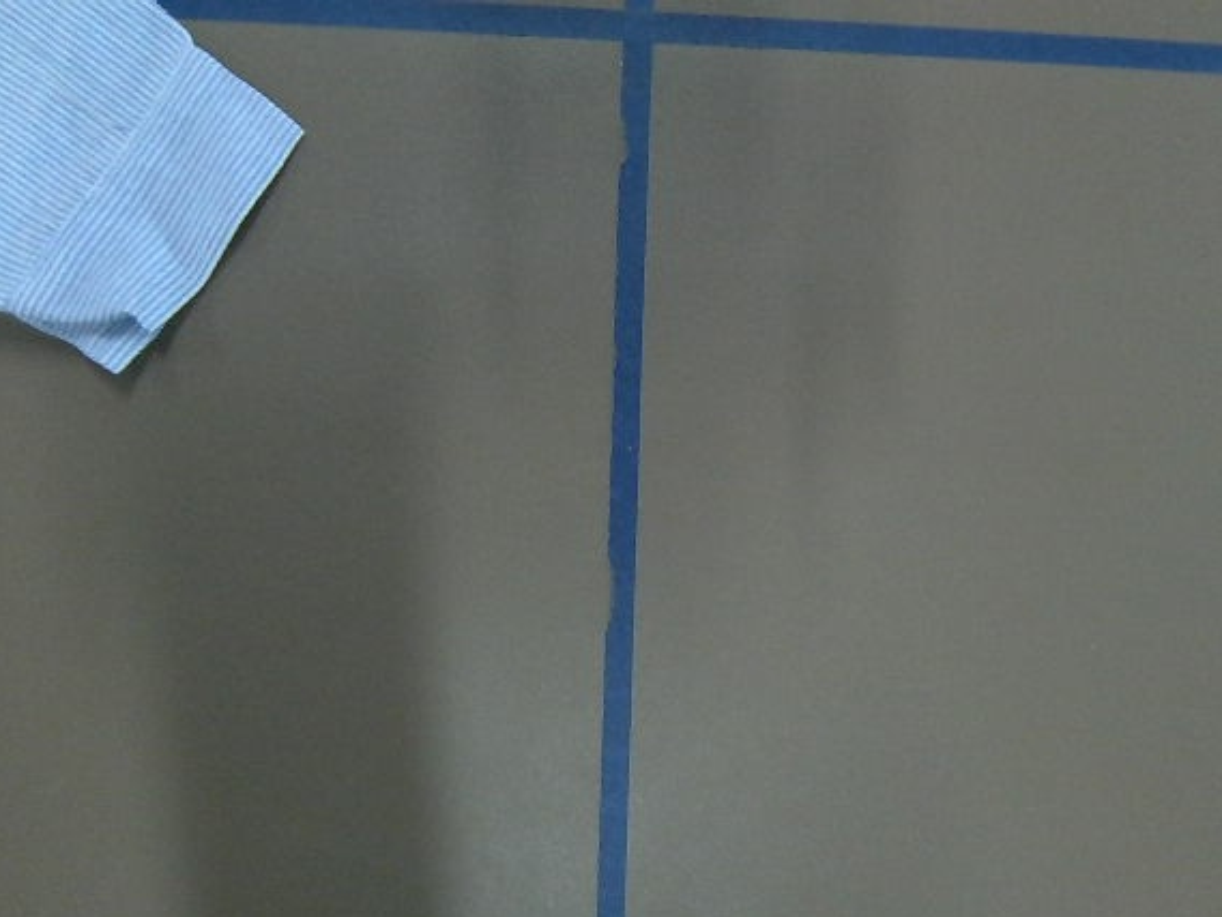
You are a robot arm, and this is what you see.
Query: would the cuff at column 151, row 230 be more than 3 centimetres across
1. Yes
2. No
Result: 1.
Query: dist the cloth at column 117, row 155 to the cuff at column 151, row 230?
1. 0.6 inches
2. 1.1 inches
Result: 2.
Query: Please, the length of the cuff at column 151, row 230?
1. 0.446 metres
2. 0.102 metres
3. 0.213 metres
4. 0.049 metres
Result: 2.
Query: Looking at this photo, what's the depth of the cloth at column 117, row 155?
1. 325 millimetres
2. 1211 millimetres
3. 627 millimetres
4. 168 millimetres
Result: 1.
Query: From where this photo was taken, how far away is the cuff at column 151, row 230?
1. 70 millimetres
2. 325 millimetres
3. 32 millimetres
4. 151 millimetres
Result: 2.
